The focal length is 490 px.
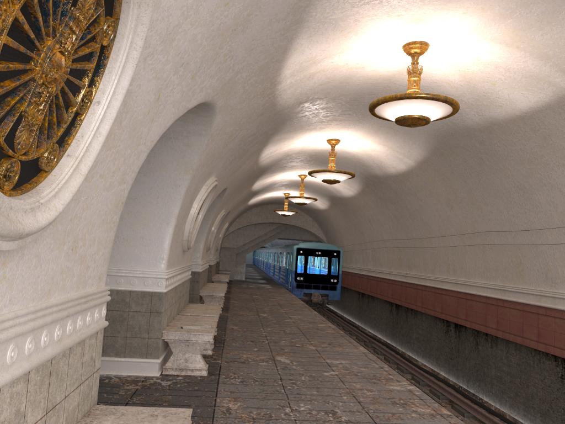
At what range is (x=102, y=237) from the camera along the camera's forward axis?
114 inches

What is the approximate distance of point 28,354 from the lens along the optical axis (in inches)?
78.3

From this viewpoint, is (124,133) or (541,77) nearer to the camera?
(124,133)

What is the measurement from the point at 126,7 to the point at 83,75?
0.39 m

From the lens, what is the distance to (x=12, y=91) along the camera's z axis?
200 cm

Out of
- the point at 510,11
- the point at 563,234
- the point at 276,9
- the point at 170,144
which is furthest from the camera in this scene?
the point at 563,234

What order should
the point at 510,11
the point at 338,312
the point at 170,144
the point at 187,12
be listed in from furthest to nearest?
the point at 338,312 → the point at 170,144 → the point at 510,11 → the point at 187,12

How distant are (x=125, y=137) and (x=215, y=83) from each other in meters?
1.46

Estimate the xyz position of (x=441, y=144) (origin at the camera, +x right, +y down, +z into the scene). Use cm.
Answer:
(278, -117, 856)

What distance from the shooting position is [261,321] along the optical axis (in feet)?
35.9

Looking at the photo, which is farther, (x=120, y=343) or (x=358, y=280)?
(x=358, y=280)

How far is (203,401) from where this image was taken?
488cm

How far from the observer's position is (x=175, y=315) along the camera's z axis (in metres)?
7.10

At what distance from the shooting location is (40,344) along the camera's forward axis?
6.91ft

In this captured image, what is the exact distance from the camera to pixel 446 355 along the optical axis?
11003mm

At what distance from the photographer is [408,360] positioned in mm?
12440

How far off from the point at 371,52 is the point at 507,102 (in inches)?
78.7

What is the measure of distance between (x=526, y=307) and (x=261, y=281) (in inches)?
743

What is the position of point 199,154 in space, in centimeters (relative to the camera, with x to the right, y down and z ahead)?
(-93, -64, 547)

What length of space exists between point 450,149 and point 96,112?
7453 mm

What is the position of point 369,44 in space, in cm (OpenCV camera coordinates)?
(99, -190, 555)

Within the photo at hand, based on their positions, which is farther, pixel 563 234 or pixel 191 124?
pixel 563 234

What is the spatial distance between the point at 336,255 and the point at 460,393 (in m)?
11.6
